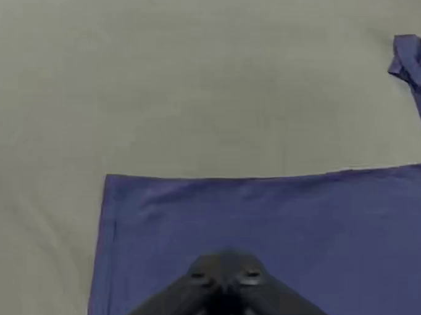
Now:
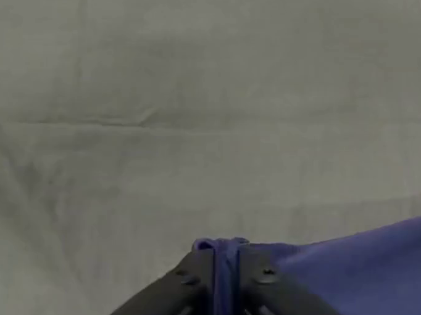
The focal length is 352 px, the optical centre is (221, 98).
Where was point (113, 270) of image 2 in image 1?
[135, 205]
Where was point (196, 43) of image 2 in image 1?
[178, 116]
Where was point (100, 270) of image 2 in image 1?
[130, 205]
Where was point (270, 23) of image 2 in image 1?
[217, 103]
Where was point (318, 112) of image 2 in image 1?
[239, 142]
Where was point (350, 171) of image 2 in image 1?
[253, 167]
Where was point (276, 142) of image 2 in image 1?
[214, 155]
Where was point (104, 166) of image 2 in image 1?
[133, 167]
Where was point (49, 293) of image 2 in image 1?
[106, 215]
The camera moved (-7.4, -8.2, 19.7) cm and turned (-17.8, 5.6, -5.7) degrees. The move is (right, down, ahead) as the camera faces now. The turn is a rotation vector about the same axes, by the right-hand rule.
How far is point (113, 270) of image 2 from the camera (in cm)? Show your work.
Match in image 1: (135, 205)
Lens distortion: too large to triangulate
Estimated depth ≈ 13.5 cm
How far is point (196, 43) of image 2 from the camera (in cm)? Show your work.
Match in image 1: (178, 116)
Lens distortion: small
Corrected for the turn = (178, 116) rotated by (17.8, -5.6, 5.7) degrees = (144, -3)
Shift in x = 144 − 196 = -52 px
Pixels from centre = 144 − 221 = -77 px
Depth = (focal length × move right − pixels from centre × move ahead) ÷ shift = (352 × (-7.4) − (-77) × 19.7) ÷ (-52) = (-2604.8 − (-1516.9)) ÷ (-52) = -1087.9 ÷ (-52) = 20.9 cm
